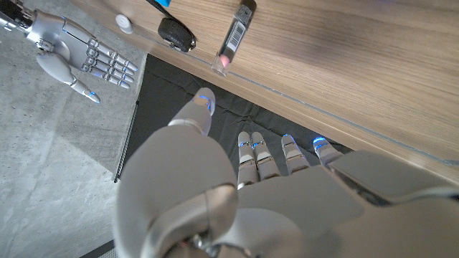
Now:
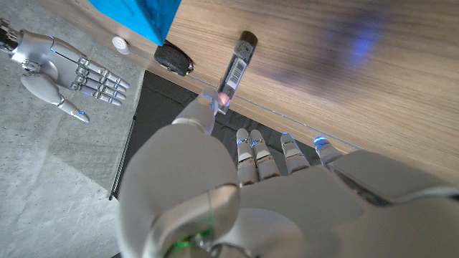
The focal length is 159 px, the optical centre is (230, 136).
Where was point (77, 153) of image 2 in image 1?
[82, 136]
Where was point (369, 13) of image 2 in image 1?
out of view
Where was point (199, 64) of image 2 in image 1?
[201, 40]
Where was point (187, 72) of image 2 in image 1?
[190, 49]
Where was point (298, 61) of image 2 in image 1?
[294, 25]
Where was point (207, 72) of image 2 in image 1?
[209, 48]
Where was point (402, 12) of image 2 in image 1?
out of view
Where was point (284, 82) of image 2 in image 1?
[282, 53]
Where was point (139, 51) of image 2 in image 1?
[142, 30]
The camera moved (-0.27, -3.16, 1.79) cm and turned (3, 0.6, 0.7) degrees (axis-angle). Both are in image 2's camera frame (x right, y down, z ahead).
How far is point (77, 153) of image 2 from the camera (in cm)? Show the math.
Same point in image 1: (82, 136)
Lens distortion: small
Without the rotation = (82, 136) rotated by (-3, -0.6, -0.7) degrees = (79, 146)
Parallax in y = 146 - 153 = -7 px, too small to triangulate
Depth by eye ≈ 87.5 cm
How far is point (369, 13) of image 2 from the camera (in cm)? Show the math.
Same point in image 1: out of view, so can't triangulate
Depth by eye ≈ 8.9 cm
